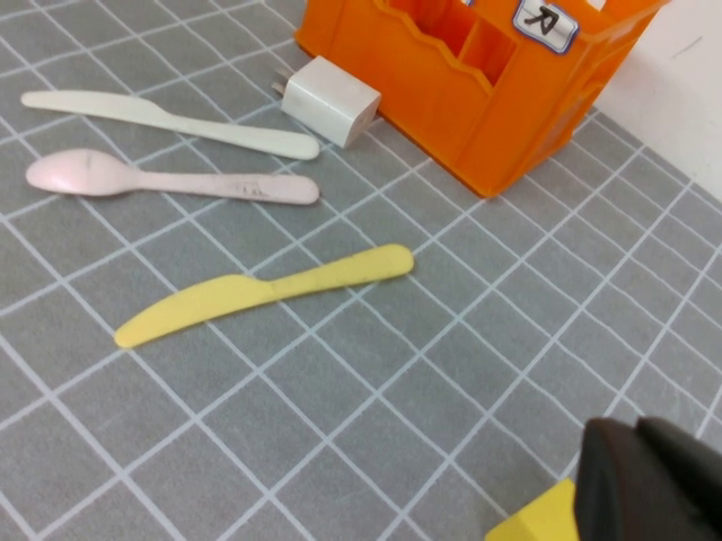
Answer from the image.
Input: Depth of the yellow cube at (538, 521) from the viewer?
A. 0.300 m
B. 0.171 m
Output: A. 0.300 m
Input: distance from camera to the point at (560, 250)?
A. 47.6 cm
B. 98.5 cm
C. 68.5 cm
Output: A. 47.6 cm
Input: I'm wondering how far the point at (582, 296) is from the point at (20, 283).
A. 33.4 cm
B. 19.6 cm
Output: A. 33.4 cm
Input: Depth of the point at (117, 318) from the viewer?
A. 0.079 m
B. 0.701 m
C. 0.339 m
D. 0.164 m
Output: C. 0.339 m
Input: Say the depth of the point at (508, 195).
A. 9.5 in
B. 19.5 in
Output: B. 19.5 in
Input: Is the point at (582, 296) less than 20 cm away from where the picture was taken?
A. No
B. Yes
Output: A. No
